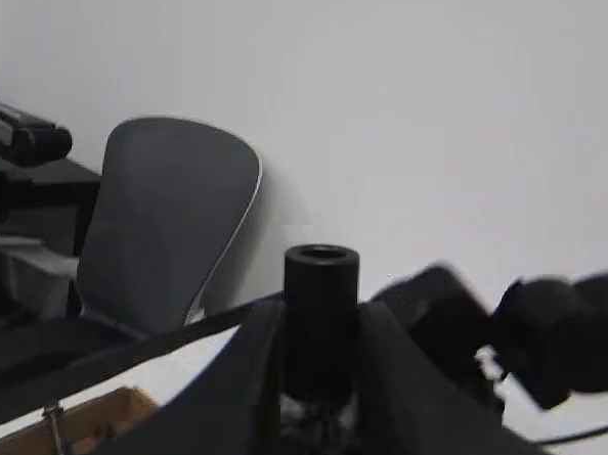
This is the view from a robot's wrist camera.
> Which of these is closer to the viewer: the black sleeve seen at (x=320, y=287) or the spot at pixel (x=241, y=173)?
black sleeve seen at (x=320, y=287)
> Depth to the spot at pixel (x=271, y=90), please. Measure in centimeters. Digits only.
102
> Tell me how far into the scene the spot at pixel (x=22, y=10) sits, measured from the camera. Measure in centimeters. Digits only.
156
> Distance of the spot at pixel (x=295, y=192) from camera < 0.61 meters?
no
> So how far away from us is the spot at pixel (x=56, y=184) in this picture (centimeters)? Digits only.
132
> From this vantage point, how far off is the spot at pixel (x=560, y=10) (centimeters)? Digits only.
68
